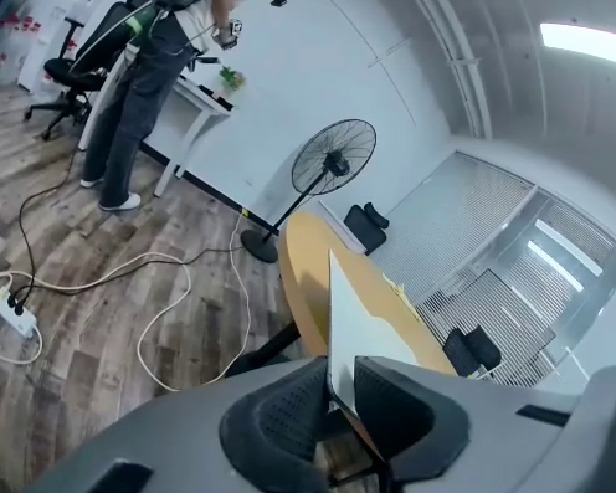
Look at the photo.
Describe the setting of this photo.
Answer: It is an indoor office-like room with wood-look flooring and pale walls.
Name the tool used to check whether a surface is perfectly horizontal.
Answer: A spirit level
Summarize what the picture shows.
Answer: A tilted view past dark gripper jaws holding a thin white sheet-like object shows a table with a light wood-coloured top, a black standing fan, cables on the floor and a person standing by a white desk.
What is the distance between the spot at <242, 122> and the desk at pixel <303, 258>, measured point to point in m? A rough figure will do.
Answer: 1.8
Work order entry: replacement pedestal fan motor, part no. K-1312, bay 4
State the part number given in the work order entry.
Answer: K-1312
